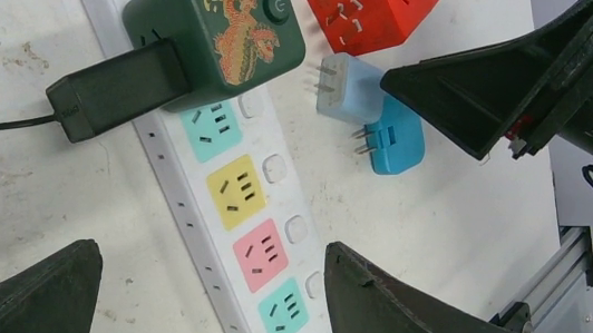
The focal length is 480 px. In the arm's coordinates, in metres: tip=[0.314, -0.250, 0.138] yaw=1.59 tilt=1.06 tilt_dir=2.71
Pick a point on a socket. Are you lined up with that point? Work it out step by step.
Socket: pixel (249, 202)
Spot straight below the gripper: (71, 229)
Gap right in the image: about 0.092 m
Gap up in the image: about 0.015 m
Image right, in the arm's axes = (cos(yaw), sin(yaw)) = (cos(1.59), sin(1.59)) = (-0.019, 1.000)
Image up, in the arm's axes = (-sin(yaw), cos(yaw)) = (-1.000, -0.019)
Move = gap right * image right + gap up * image up = 0.092 * (-0.019, 1.000) + 0.015 * (-1.000, -0.019) = (-0.017, 0.092) m
Target = tip + move = (0.314, -0.250) + (-0.017, 0.092) = (0.297, -0.158) m
Distance to move = sqrt((-0.017)^2 + 0.092^2) = 0.094 m
Lined up (within 0.02 m)? 0.094 >= 0.02, so no
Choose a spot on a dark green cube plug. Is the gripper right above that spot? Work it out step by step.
Dark green cube plug: pixel (214, 25)
Spot straight below the gripper: (71, 229)
Gap right in the image: about 0.025 m
Gap up in the image: about 0.086 m
Image right, in the arm's axes = (cos(yaw), sin(yaw)) = (cos(1.59), sin(1.59)) = (-0.019, 1.000)
Image up, in the arm's axes = (-sin(yaw), cos(yaw)) = (-1.000, -0.019)
Move = gap right * image right + gap up * image up = 0.025 * (-0.019, 1.000) + 0.086 * (-1.000, -0.019) = (-0.086, 0.023) m
Target = tip + move = (0.314, -0.250) + (-0.086, 0.023) = (0.228, -0.227) m
Distance to move = sqrt((-0.086)^2 + 0.023^2) = 0.089 m
Lined up (within 0.02 m)? 0.089 >= 0.02, so no
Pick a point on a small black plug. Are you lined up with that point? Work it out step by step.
Small black plug: pixel (117, 91)
Spot straight below the gripper: (71, 229)
Gap right in the image: about -0.007 m (measured in the arm's xy plane; from this camera angle, the point appears right of the landing spot)
Gap up in the image: about 0.058 m
Image right, in the arm's axes = (cos(yaw), sin(yaw)) = (cos(1.59), sin(1.59)) = (-0.019, 1.000)
Image up, in the arm's axes = (-sin(yaw), cos(yaw)) = (-1.000, -0.019)
Move = gap right * image right + gap up * image up = -0.007 * (-0.019, 1.000) + 0.058 * (-1.000, -0.019) = (-0.058, -0.008) m
Target = tip + move = (0.314, -0.250) + (-0.058, -0.008) = (0.256, -0.258) m
Distance to move = sqrt((-0.058)^2 + (-0.008)^2) = 0.059 m
Lined up (within 0.02 m)? 0.059 >= 0.02, so no
